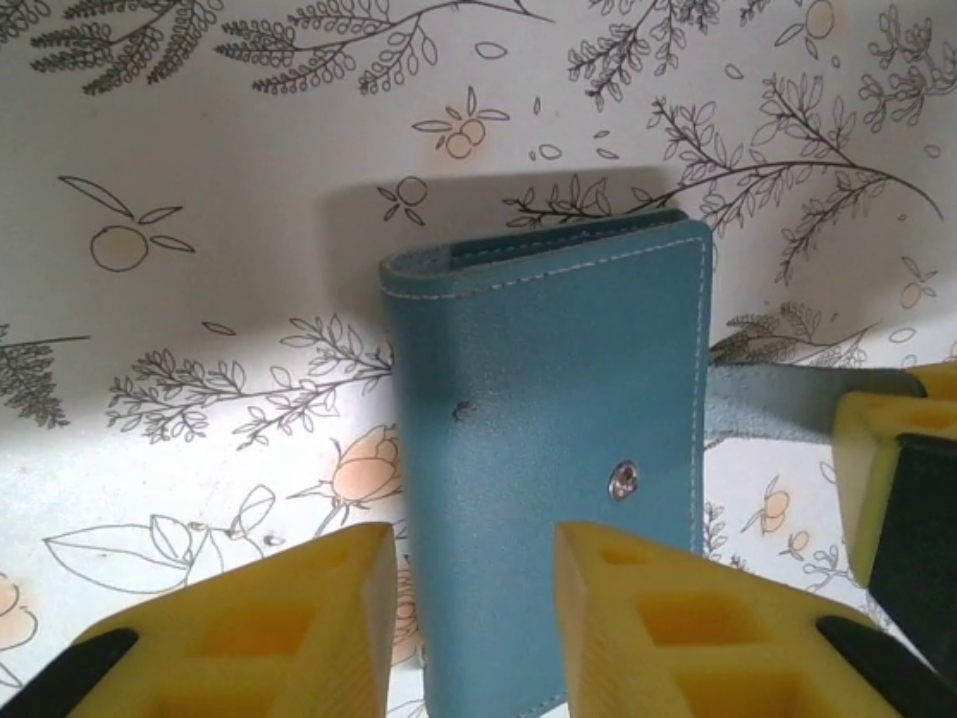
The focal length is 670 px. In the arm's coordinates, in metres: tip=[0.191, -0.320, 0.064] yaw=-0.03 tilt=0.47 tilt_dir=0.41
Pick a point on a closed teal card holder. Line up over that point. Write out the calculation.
Closed teal card holder: pixel (544, 391)
Where the gripper would land: (398, 452)
Error right in the picture ≈ 0.028 m
Error up in the picture ≈ 0.009 m
Picture right, in the arm's axes = (cos(yaw), sin(yaw)) = (cos(-0.03), sin(-0.03)) = (1.000, -0.030)
Picture up, in the arm's axes = (-sin(yaw), cos(yaw)) = (0.030, 1.000)
Move = error right × picture right + error up × picture up = 0.028 × (1.000, -0.030) + 0.009 × (0.030, 1.000) = (0.028, 0.008) m
New position = tip + move = (0.191, -0.320) + (0.028, 0.008) = (0.219, -0.312) m
Distance to move = √(0.028² + 0.008²) = 0.029 m
Lined up already (within 0.02 m)? 0.029 ≥ 0.02, so no
